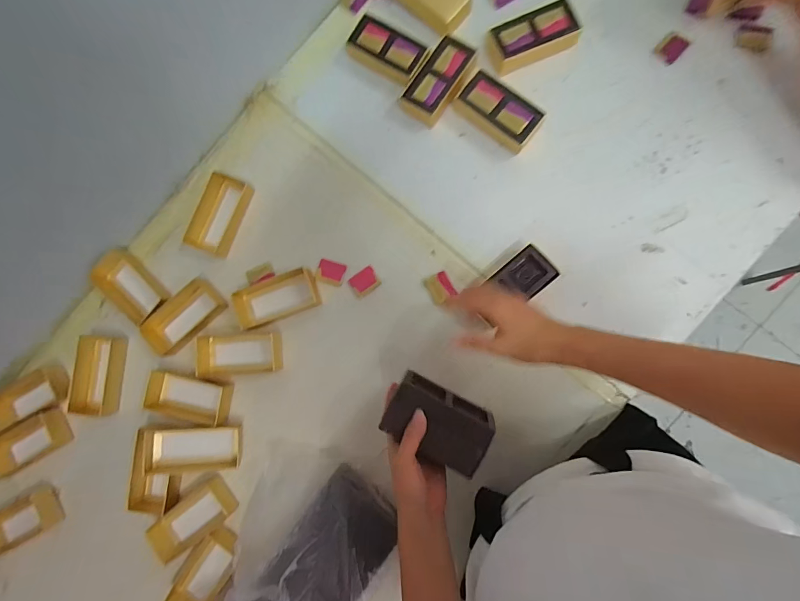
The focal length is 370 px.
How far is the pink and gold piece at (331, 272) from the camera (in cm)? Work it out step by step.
Edge pixels: (317, 267), (344, 275)
Actual span ~ 4.1 cm
Span in pixels = sqrt((344 - 317)**2 + (275 - 267)**2) = 28 px
Distance = focal length * actual span / span in pixels = 370 * 4.1 / 28 = 54.2 cm
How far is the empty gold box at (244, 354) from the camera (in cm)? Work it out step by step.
Edge pixels: (196, 358), (282, 351)
Actual span ~ 12.5 cm
Span in pixels = sqrt((282 - 196)**2 + (358 - 351)**2) = 86 px
Distance = focal length * actual span / span in pixels = 370 * 12.5 / 86 = 53.8 cm
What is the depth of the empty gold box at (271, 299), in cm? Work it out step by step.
Edge pixels: (235, 313), (317, 283)
Actual span ~ 12.6 cm
Span in pixels = sqrt((317 - 235)**2 + (313 - 283)**2) = 87 px
Distance = focal length * actual span / span in pixels = 370 * 12.6 / 87 = 53.6 cm
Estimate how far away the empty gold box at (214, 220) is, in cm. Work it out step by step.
Edge pixels: (234, 177), (203, 250)
Actual span ~ 11.9 cm
Span in pixels = sqrt((234 - 203)**2 + (250 - 177)**2) = 79 px
Distance = focal length * actual span / span in pixels = 370 * 11.9 / 79 = 55.7 cm
